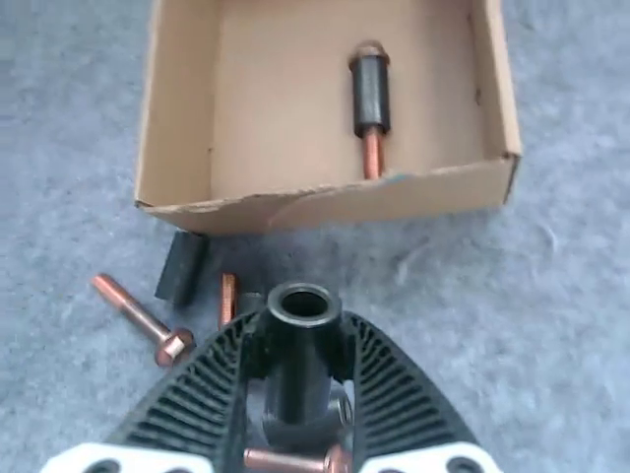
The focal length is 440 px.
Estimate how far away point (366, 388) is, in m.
0.091
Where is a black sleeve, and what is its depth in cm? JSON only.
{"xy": [298, 355], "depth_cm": 10.3}
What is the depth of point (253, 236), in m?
0.226
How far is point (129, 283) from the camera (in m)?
0.240
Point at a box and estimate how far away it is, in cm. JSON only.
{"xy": [325, 203], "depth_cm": 18.3}
